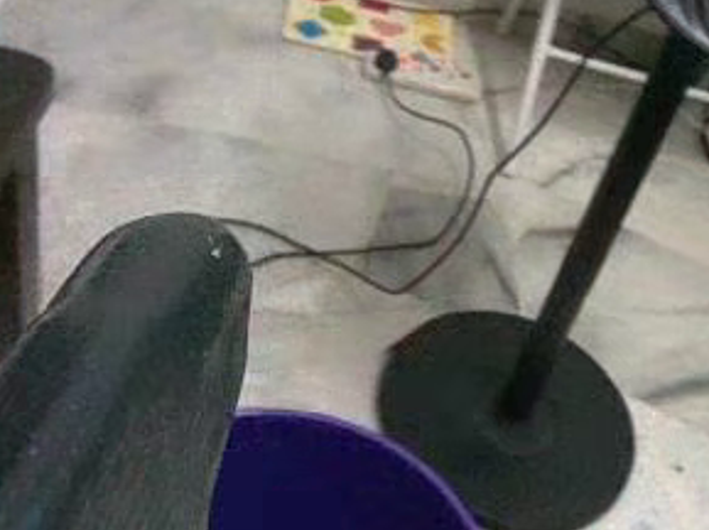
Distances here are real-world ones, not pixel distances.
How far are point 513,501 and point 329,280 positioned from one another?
340mm

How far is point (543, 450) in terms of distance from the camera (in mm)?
1050

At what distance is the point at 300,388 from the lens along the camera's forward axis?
1063mm

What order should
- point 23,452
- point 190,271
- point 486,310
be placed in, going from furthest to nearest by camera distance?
point 486,310 > point 190,271 > point 23,452

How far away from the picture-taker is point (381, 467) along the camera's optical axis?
67.9cm

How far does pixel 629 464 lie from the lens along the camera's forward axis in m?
1.067

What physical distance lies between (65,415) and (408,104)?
4.612ft

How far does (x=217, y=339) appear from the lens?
3.53 inches

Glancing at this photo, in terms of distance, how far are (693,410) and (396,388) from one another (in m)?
0.380

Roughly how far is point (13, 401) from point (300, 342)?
3.420 ft

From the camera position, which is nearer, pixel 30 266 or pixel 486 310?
pixel 30 266

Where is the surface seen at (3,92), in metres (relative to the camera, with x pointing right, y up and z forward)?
(-0.214, 0.108, 0.645)

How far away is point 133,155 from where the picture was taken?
125.4 cm

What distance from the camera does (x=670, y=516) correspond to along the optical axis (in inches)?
41.55

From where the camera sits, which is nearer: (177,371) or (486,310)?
(177,371)

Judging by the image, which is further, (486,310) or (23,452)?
(486,310)

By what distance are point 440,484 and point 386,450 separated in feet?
0.141

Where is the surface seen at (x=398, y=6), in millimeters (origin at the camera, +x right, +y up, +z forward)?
(71, 424, 1617)

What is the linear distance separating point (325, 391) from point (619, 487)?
12.91 inches

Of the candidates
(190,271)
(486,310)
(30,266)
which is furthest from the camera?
(486,310)

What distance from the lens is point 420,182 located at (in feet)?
4.400

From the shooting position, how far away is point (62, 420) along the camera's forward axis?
0.222ft

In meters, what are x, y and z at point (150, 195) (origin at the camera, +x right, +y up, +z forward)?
(-0.236, 0.084, 1.213)
